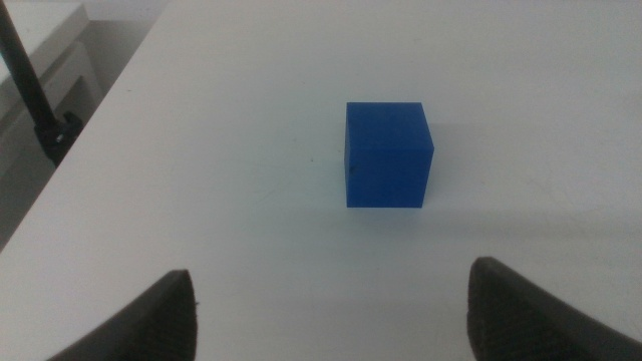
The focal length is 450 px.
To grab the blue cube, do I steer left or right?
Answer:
Right.
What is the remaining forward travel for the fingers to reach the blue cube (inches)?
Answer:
Approximately 5.7 inches.
